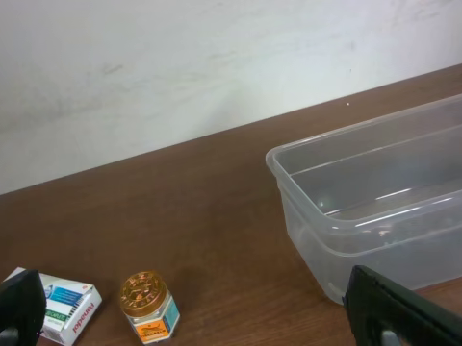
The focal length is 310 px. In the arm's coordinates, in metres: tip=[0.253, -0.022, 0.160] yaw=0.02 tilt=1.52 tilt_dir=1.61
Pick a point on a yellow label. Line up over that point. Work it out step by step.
Yellow label: at (153, 331)
Spot straight below the gripper: below the picture
Error right in the picture ≈ -0.074 m
Error up in the picture ≈ 0.098 m
Picture right, in the arm's axes = (cos(yaw), sin(yaw)) = (cos(0.02), sin(0.02)) = (1.000, 0.020)
Picture up, in the arm's axes = (-sin(yaw), cos(yaw)) = (-0.020, 1.000)
Move = error right × picture right + error up × picture up = -0.074 × (1.000, 0.020) + 0.098 × (-0.020, 1.000) = (-0.076, 0.097) m
Goal = tip + move = (0.253, -0.022) + (-0.076, 0.097) = (0.177, 0.075) m
Length of the move = √((-0.076)² + 0.097²) = 0.123 m
Lined up already (within 0.02 m)? 0.123 ≥ 0.02, so no
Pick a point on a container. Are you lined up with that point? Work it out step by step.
Container: at (391, 182)
Spot straight below the gripper: below the picture
Error right in the picture ≈ 0.187 m
Error up in the picture ≈ 0.233 m
Picture right, in the arm's axes = (cos(yaw), sin(yaw)) = (cos(0.02), sin(0.02)) = (1.000, 0.020)
Picture up, in the arm's axes = (-sin(yaw), cos(yaw)) = (-0.020, 1.000)
Move = error right × picture right + error up × picture up = 0.187 × (1.000, 0.020) + 0.233 × (-0.020, 1.000) = (0.182, 0.237) m
Goal = tip + move = (0.253, -0.022) + (0.182, 0.237) = (0.435, 0.215) m
Length of the move = √(0.182² + 0.237²) = 0.299 m
Lined up (within 0.02 m)? 0.299 ≥ 0.02, so no
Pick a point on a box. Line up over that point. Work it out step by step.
Box: at (72, 296)
Spot straight below the gripper: below the picture
Error right in the picture ≈ -0.158 m
Error up in the picture ≈ 0.138 m
Picture right, in the arm's axes = (cos(yaw), sin(yaw)) = (cos(0.02), sin(0.02)) = (1.000, 0.020)
Picture up, in the arm's axes = (-sin(yaw), cos(yaw)) = (-0.020, 1.000)
Move = error right × picture right + error up × picture up = -0.158 × (1.000, 0.020) + 0.138 × (-0.020, 1.000) = (-0.161, 0.135) m
Goal = tip + move = (0.253, -0.022) + (-0.161, 0.135) = (0.092, 0.113) m
Length of the move = √((-0.161)² + 0.135²) = 0.210 m
Lined up already (within 0.02 m)? 0.210 ≥ 0.02, so no
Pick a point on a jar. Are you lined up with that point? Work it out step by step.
Jar: at (146, 299)
Spot straight below the gripper: below the picture
Error right in the picture ≈ -0.072 m
Error up in the picture ≈ 0.105 m
Picture right, in the arm's axes = (cos(yaw), sin(yaw)) = (cos(0.02), sin(0.02)) = (1.000, 0.020)
Picture up, in the arm's axes = (-sin(yaw), cos(yaw)) = (-0.020, 1.000)
Move = error right × picture right + error up × picture up = -0.072 × (1.000, 0.020) + 0.105 × (-0.020, 1.000) = (-0.074, 0.104) m
Goal = tip + move = (0.253, -0.022) + (-0.074, 0.104) = (0.179, 0.082) m
Length of the move = √((-0.074)² + 0.104²) = 0.128 m
Lined up (within 0.02 m)? 0.128 ≥ 0.02, so no
